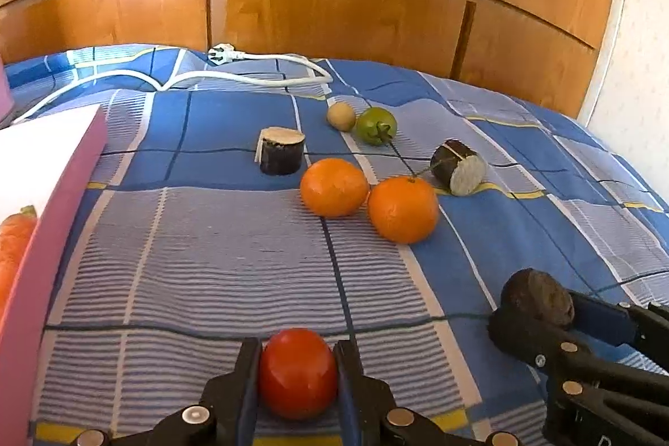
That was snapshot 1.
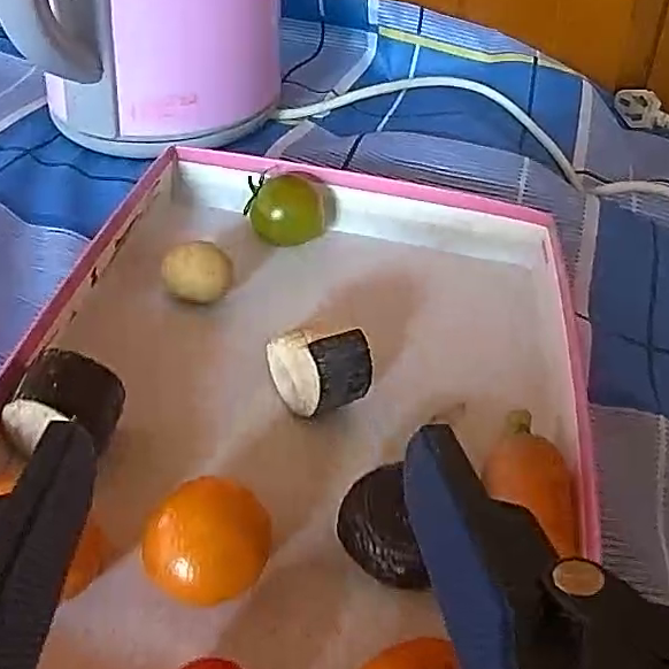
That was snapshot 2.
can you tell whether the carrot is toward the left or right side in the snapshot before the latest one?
left
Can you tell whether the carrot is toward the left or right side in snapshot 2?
right
